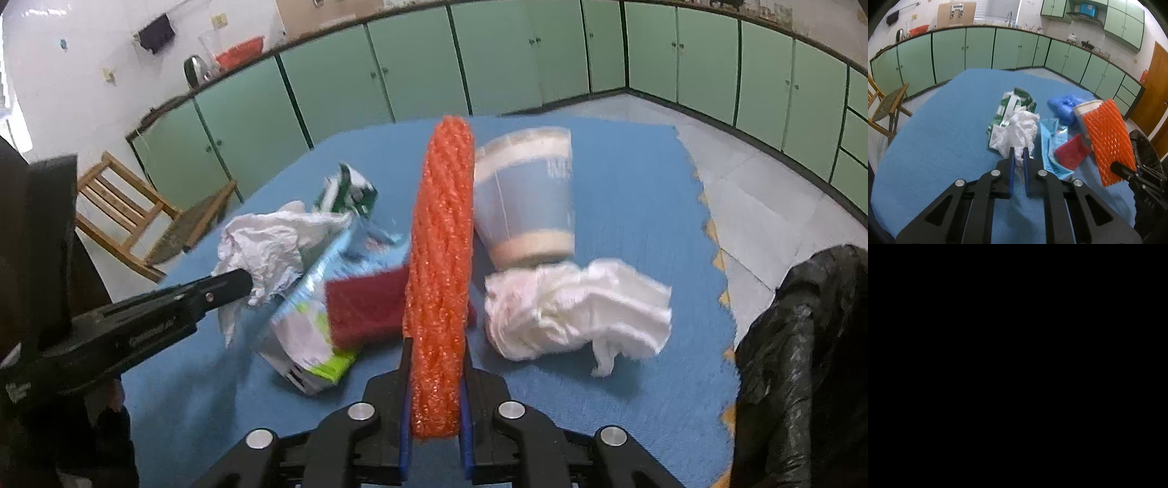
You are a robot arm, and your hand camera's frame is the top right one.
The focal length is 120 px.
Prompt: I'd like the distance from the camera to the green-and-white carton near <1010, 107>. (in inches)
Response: 8.8 inches

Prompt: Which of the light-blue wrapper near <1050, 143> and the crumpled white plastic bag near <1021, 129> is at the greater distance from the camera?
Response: the light-blue wrapper

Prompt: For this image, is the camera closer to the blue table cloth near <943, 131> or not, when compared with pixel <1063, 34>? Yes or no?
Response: yes

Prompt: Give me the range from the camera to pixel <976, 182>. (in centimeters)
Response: 7.2 centimeters

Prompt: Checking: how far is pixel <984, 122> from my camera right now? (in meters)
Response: 0.218 meters

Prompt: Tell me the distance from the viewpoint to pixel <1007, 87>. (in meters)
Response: 0.333 meters

